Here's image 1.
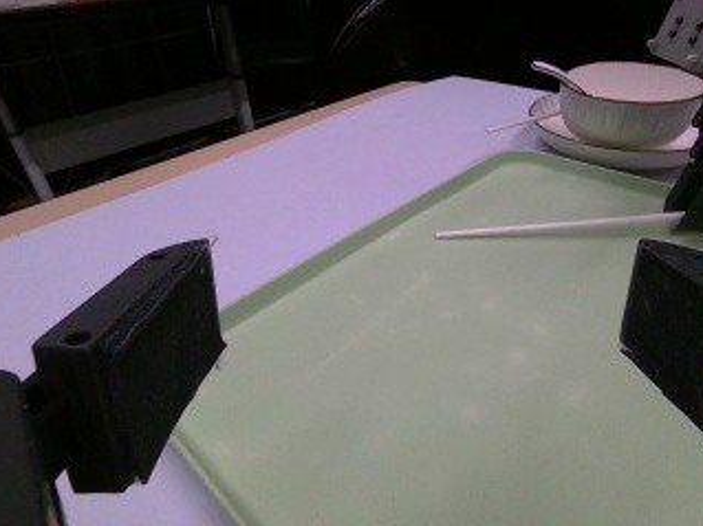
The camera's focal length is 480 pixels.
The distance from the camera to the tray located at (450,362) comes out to 10 inches.
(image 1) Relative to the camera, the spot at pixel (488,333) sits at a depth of 10 inches.
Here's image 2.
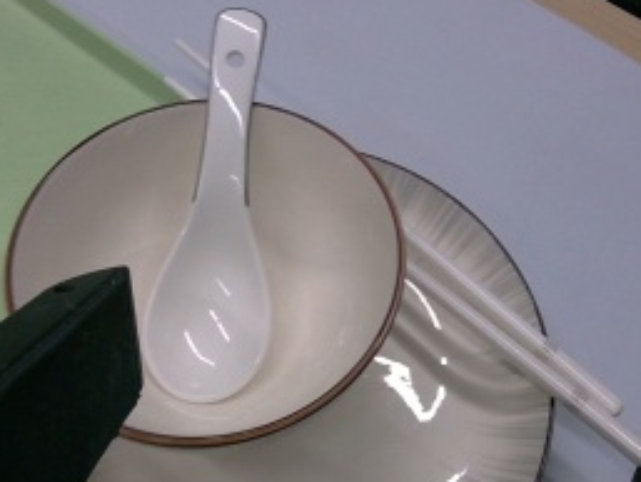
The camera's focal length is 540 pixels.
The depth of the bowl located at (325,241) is 8 inches.
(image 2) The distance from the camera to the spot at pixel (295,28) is 13 inches.
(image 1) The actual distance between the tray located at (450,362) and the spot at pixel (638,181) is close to 10 inches.
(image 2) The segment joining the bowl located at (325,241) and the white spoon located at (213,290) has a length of 2 inches.
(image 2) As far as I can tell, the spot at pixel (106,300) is 3 inches from the camera.
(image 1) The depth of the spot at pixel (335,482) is 8 inches.
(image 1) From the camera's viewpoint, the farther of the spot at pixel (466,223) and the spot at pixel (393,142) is the spot at pixel (393,142).
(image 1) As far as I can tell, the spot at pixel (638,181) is 15 inches from the camera.
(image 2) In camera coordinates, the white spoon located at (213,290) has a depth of 8 inches.
